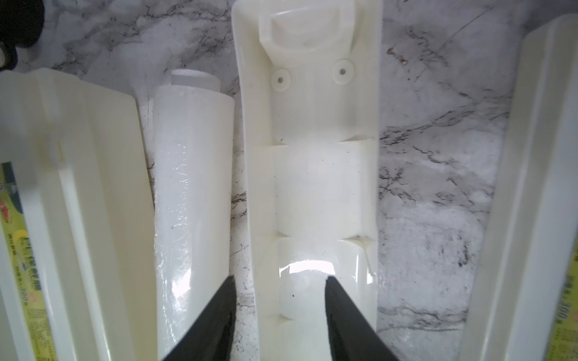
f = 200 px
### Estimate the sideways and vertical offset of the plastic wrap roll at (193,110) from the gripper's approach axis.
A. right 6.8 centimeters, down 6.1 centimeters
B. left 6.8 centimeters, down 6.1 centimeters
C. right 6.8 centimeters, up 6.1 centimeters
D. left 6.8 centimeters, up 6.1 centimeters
D. left 6.8 centimeters, up 6.1 centimeters

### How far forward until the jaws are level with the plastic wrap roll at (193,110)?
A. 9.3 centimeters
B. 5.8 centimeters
A. 9.3 centimeters

